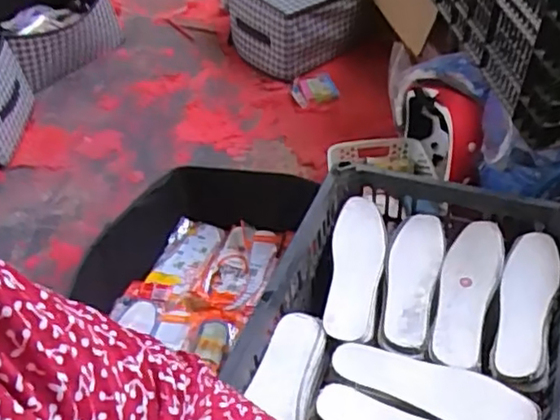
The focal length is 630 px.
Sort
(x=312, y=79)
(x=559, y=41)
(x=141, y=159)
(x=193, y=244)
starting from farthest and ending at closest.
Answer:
(x=312, y=79)
(x=141, y=159)
(x=193, y=244)
(x=559, y=41)

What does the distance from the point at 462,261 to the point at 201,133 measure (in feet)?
2.897

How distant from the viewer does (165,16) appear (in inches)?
86.20

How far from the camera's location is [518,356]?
0.711m

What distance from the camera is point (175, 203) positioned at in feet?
3.790

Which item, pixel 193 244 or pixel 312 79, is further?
pixel 312 79

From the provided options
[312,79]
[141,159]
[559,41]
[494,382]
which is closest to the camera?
[494,382]

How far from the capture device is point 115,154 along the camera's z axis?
1.512 meters

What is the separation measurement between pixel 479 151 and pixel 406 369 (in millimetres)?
498

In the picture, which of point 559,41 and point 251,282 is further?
point 251,282

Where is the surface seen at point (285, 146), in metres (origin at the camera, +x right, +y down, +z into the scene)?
(0.012, -0.141, 1.403)

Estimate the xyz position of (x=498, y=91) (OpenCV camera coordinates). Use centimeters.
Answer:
(34.8, -18.9, 99.5)

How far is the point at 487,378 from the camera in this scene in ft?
2.305

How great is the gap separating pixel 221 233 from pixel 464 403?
0.610 m

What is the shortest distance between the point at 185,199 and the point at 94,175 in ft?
1.376

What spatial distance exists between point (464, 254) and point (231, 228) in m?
0.472

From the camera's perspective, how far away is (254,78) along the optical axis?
1763 mm

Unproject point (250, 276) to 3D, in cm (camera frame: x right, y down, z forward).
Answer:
(-5.1, 11.4, 107.5)

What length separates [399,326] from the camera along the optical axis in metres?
0.762

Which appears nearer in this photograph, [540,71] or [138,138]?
[540,71]

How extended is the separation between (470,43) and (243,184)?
1.503 ft

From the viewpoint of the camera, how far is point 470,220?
2.878 ft

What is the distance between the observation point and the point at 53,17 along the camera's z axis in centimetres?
207.8
